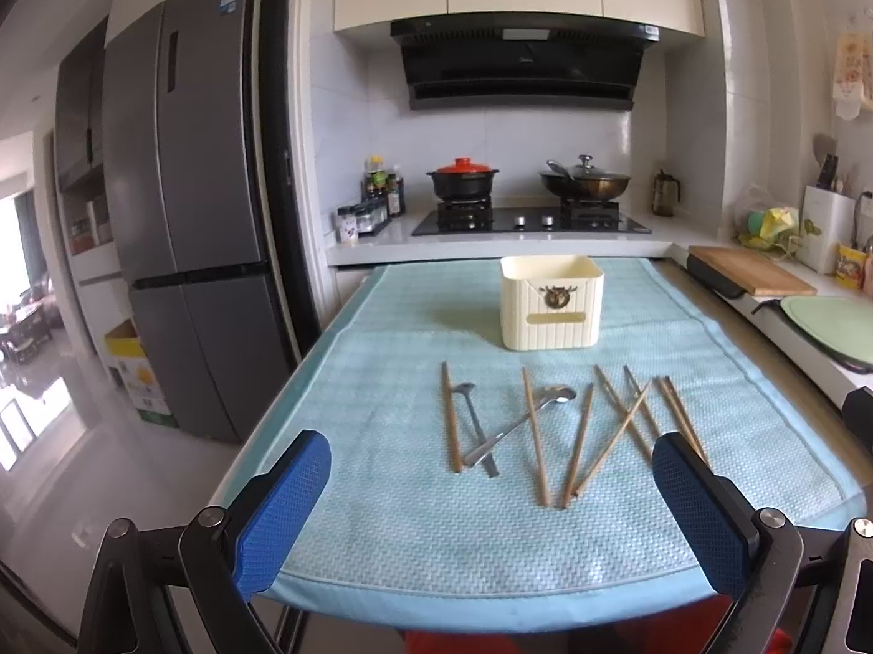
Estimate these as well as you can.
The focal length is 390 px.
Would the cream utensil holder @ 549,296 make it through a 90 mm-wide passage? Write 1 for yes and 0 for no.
0
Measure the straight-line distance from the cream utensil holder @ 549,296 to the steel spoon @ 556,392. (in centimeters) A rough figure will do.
I'd say 15 cm.
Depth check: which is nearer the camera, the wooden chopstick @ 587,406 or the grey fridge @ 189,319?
The closer one is the wooden chopstick.
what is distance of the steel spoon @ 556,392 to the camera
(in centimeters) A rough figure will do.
53 cm.
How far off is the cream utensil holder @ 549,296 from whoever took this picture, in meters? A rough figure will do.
Close to 0.59 m.
